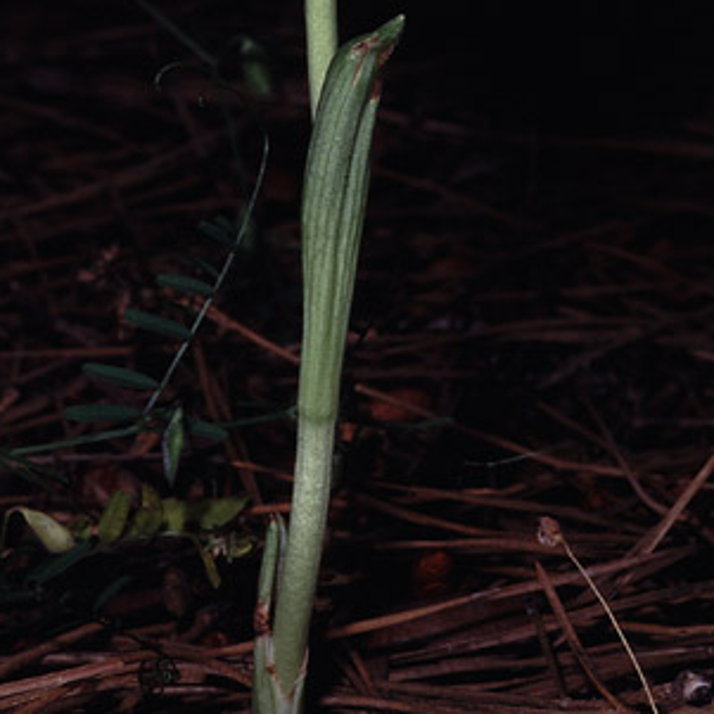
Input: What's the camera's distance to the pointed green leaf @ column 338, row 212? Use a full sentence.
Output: From where the picture was taken, the pointed green leaf @ column 338, row 212 is about 25.7 centimetres away.
